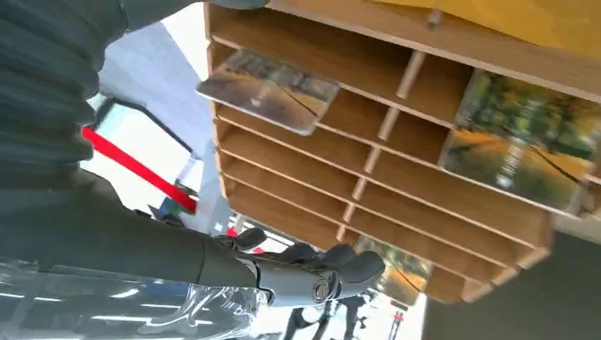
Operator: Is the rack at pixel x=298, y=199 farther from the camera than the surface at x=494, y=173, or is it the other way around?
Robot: the rack at pixel x=298, y=199
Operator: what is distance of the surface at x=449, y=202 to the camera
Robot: 6.8 in
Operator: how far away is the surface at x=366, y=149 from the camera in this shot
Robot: 7.5 in
